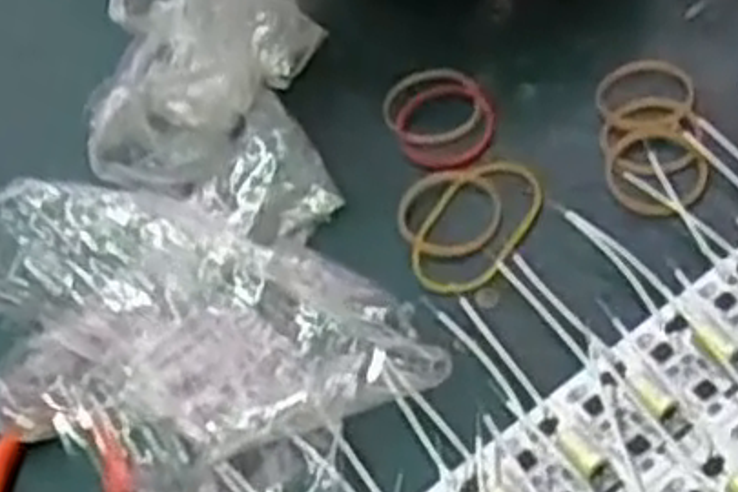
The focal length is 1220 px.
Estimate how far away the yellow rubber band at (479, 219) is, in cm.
34.2
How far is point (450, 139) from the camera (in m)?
0.36
